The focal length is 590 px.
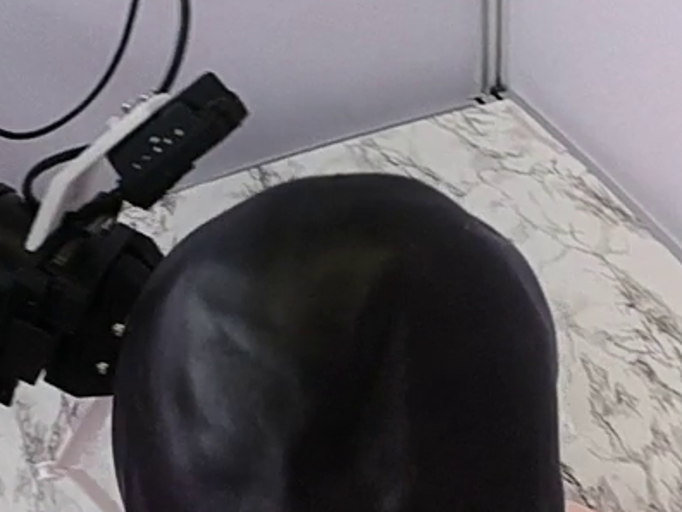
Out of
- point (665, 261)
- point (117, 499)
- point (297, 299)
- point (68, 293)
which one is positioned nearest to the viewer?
point (297, 299)

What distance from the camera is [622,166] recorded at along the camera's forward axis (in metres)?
0.626

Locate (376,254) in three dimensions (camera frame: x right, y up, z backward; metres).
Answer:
(0.004, 0.000, -0.067)

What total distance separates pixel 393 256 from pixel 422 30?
2.549 feet

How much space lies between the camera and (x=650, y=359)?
0.456 metres

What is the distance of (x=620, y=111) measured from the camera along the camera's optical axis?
1.969 ft

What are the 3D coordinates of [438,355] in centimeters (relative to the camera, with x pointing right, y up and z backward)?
(1.1, -1.1, -6.6)

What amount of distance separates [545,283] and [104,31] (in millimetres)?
561

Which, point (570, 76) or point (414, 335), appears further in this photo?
point (570, 76)

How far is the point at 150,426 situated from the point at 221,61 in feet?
2.309

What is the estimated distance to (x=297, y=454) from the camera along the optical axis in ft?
0.202

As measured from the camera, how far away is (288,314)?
6.4cm

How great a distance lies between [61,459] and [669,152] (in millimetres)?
651

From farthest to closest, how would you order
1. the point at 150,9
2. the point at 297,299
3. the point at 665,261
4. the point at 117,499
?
1. the point at 150,9
2. the point at 665,261
3. the point at 117,499
4. the point at 297,299

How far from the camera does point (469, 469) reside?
64 mm

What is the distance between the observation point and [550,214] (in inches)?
23.54

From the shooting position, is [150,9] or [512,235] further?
[150,9]

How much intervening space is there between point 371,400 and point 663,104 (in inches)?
23.29

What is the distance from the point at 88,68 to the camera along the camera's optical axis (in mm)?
649

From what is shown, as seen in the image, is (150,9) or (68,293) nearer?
(68,293)

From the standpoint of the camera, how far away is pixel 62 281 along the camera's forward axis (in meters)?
0.193

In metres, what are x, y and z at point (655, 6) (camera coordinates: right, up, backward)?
(0.307, 0.246, -0.490)

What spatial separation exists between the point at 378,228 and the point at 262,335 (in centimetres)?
1.8
